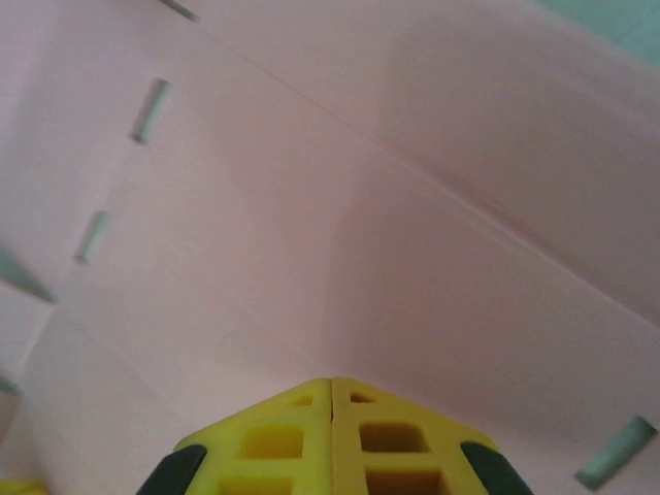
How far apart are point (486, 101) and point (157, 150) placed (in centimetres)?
9.1

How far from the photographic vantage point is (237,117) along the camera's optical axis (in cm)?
11.0

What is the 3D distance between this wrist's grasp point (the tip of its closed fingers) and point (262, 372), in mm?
29

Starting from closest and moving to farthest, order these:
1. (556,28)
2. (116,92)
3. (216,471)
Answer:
(216,471) < (556,28) < (116,92)

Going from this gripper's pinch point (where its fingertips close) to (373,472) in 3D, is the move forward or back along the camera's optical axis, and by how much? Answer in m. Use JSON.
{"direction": "back", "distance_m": 0.035}

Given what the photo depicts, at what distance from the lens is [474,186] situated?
0.093 meters

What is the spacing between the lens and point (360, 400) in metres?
0.081

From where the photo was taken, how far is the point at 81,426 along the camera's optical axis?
0.456 ft

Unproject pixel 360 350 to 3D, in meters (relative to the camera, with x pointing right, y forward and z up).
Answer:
(0.009, 0.105, -0.026)

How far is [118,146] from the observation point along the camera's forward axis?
0.124 meters

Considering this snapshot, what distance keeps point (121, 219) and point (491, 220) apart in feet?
0.351

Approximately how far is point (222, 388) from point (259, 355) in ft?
0.056

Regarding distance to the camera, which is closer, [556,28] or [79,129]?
[556,28]

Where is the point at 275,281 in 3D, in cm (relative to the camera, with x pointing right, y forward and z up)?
(-1.3, 11.1, -0.9)

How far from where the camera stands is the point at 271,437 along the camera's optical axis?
2.83 inches

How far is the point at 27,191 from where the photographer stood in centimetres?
13.7

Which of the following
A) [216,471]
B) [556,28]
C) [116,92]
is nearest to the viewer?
[216,471]

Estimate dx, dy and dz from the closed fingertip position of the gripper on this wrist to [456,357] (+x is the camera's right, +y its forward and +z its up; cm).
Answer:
(3.0, 0.5, 0.9)

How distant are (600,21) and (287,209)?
0.081 meters

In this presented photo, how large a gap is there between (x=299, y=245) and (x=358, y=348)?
1.22 inches

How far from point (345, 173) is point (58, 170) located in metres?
0.098

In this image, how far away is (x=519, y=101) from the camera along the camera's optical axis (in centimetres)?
8.9

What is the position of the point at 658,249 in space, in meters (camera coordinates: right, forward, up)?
(0.069, 0.083, 0.000)

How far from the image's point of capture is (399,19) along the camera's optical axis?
95mm

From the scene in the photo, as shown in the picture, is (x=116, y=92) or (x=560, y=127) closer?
(x=560, y=127)

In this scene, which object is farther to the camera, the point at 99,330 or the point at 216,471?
the point at 99,330

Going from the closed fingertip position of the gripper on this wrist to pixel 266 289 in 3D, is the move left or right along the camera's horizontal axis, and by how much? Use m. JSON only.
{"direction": "left", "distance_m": 0.018}
